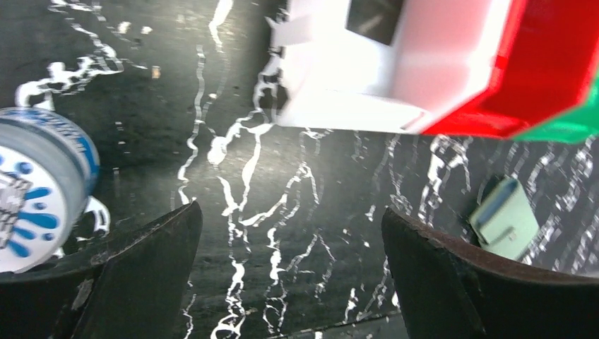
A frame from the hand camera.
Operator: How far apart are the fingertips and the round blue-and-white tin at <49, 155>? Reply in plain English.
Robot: Measured from the fingertips, the round blue-and-white tin at <49, 155> is 10.9cm away.
